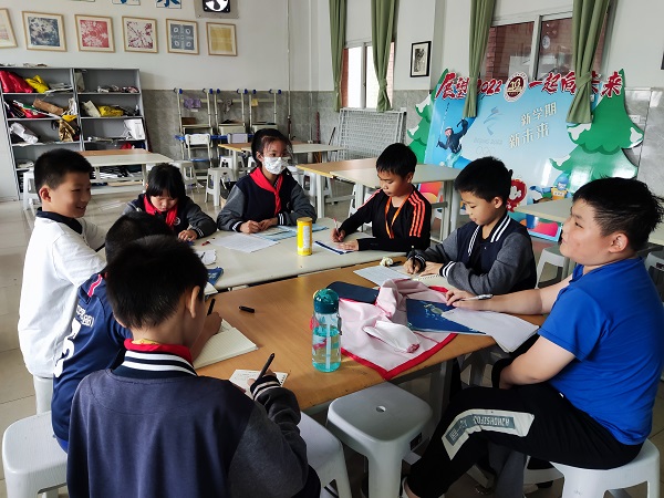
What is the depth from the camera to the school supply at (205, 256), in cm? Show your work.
Edge pixels: (196, 251), (216, 251)
Physical size across the line of sight ≈ 9.7 cm
Size in pixels = 216 - 196 = 20 px
Focal length ≈ 480 px
Distance = focal length × physical size / size in pixels = 480 × 9.7 / 20 = 232.8 cm
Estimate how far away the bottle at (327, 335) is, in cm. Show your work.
Edge pixels: (326, 287), (326, 372)
Physical size across the line of sight ≈ 23.4 cm
Size in pixels = 372 - 287 = 85 px
Distance = focal length × physical size / size in pixels = 480 × 23.4 / 85 = 132.1 cm
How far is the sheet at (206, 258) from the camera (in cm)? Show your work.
Edge pixels: (196, 251), (216, 251)
Physical size across the line of sight ≈ 9.7 cm
Size in pixels = 216 - 196 = 20 px
Distance = focal length × physical size / size in pixels = 480 × 9.7 / 20 = 232.8 cm
